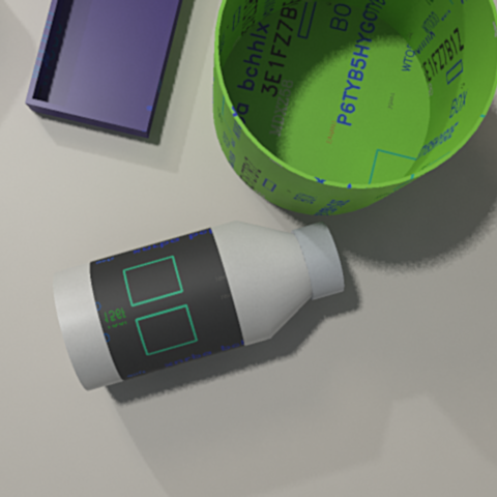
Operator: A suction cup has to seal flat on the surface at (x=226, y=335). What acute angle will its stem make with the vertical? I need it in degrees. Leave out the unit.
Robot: 48
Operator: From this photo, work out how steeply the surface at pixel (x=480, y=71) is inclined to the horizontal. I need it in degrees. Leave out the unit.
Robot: 90
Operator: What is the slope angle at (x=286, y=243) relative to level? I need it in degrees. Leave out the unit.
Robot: 46
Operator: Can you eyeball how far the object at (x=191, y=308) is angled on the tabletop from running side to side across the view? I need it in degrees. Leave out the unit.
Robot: 16
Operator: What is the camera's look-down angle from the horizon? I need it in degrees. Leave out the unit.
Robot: 85
